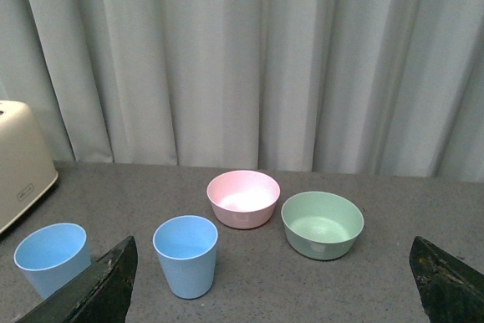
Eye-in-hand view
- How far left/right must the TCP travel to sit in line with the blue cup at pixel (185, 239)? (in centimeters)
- 7.8 cm to the left
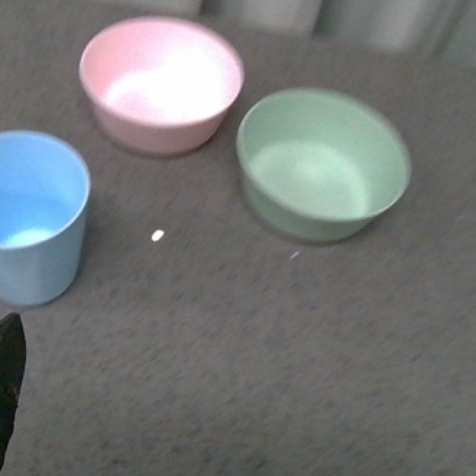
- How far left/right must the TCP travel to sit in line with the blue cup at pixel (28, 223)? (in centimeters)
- 12.9 cm to the left
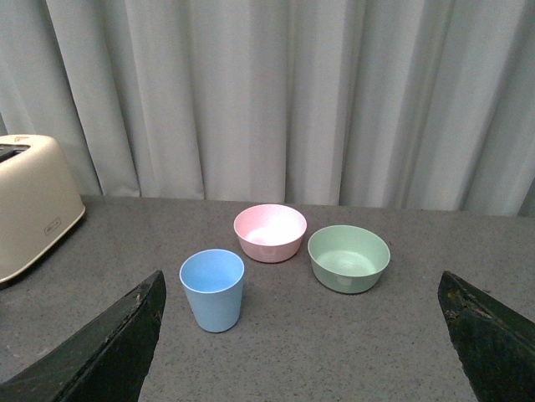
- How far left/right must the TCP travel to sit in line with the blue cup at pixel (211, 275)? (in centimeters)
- 8.3 cm to the left
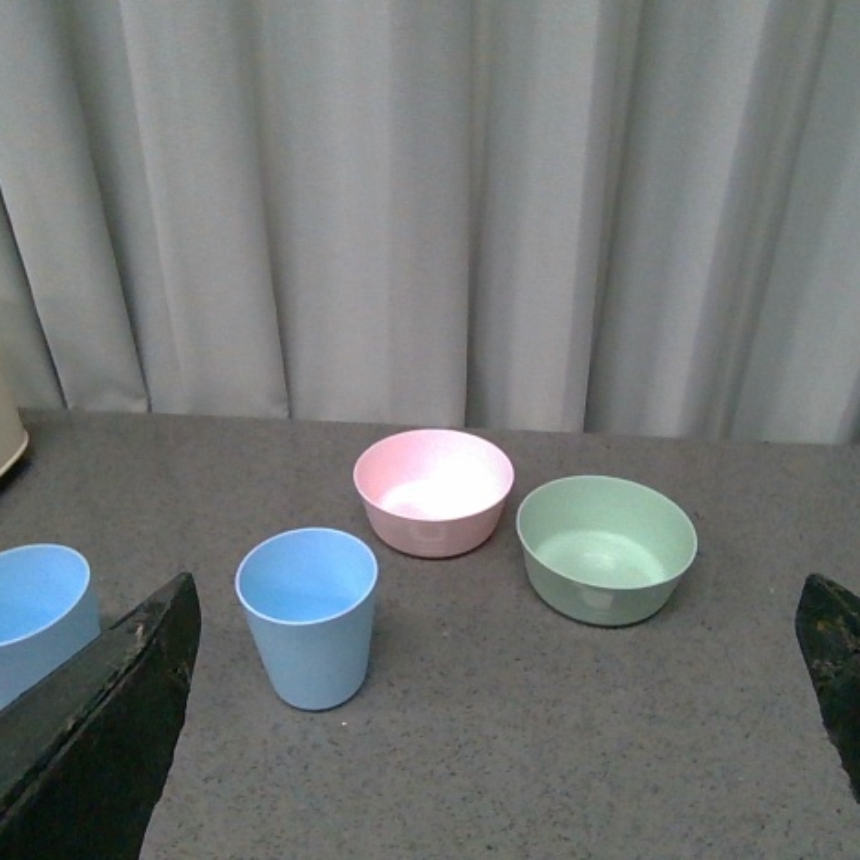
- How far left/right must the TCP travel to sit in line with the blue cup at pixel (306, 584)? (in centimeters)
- 7.8 cm to the left
